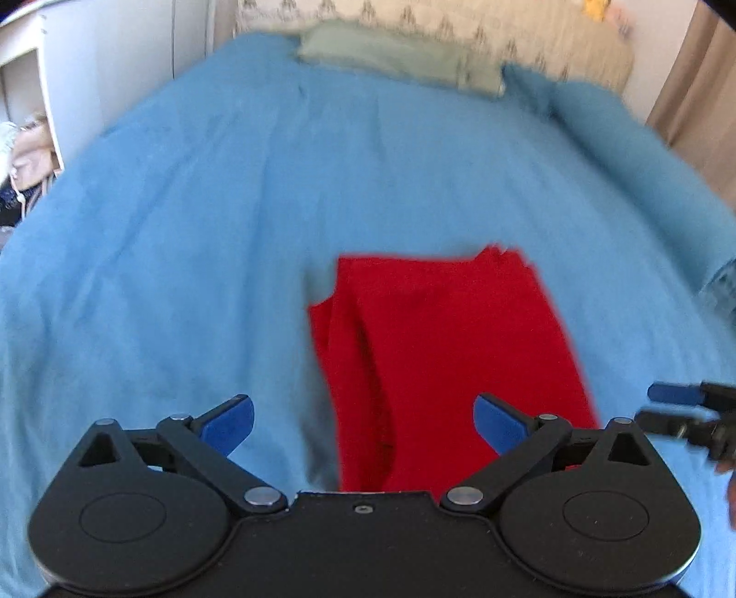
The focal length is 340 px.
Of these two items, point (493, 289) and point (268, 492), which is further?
point (493, 289)

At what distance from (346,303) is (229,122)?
38.2 cm

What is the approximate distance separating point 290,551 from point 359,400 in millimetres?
176

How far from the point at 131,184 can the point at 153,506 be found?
391mm

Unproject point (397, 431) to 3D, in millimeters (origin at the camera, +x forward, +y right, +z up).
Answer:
(209, 20, -74)

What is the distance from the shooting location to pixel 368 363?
0.239m

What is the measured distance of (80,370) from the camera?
0.184 m

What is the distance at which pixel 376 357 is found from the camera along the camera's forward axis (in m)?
0.238

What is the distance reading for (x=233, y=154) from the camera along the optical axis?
1.242 ft

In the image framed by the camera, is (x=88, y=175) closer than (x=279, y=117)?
Yes

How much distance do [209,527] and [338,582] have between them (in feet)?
0.081

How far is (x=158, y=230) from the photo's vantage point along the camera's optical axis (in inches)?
10.95

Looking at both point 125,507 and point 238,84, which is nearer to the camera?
point 125,507

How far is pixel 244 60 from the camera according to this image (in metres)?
0.652

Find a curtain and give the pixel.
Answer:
(690,92)

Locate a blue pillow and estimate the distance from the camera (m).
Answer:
(580, 101), 0.742 m

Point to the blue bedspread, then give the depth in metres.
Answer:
[184, 230], 0.286 metres

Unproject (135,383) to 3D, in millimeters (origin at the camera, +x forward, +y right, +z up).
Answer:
(194, -159, -47)

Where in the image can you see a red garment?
(442, 350)

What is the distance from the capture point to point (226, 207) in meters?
0.316

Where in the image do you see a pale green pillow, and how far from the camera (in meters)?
[396, 55], 0.785 meters

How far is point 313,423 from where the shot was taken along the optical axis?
21.6 cm
